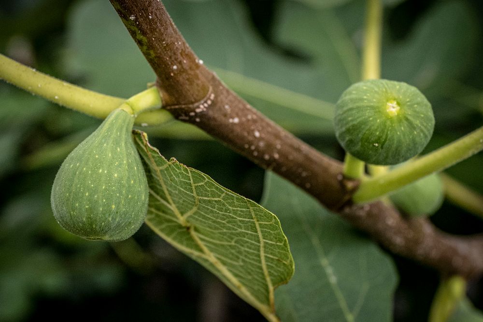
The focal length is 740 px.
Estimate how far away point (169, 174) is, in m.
0.263
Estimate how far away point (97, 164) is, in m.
0.245
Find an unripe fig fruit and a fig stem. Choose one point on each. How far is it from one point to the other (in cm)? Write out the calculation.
Unripe fig fruit: at (103, 184), depth ≈ 24.2 cm
Fig stem: at (145, 101), depth ≈ 26.2 cm
Offset in the image plane ≈ 3.1 cm
Depth offset = 26.2 − 24.2 = 2.0 cm
Straight-line distance = √(offset in the image plane² + depth offset²) = √(3.1² + 2.0²) = 3.7 cm
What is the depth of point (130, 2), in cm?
23.9
